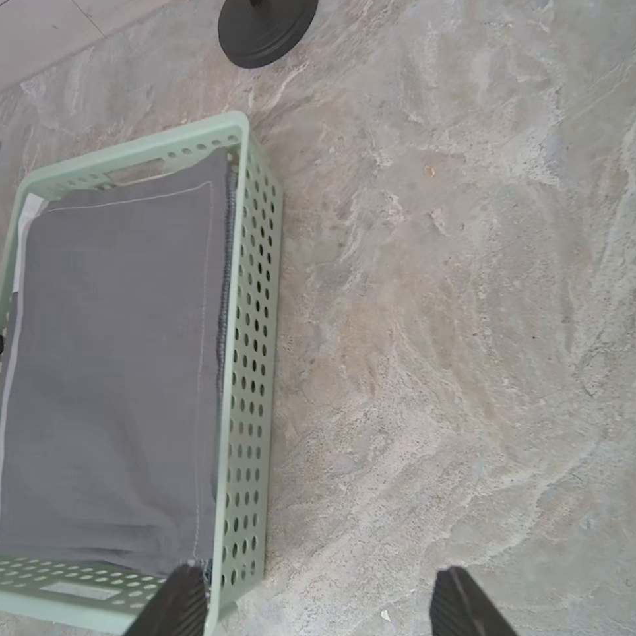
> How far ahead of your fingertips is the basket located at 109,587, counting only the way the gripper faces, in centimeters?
14.5 cm
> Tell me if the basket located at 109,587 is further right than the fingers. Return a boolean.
false
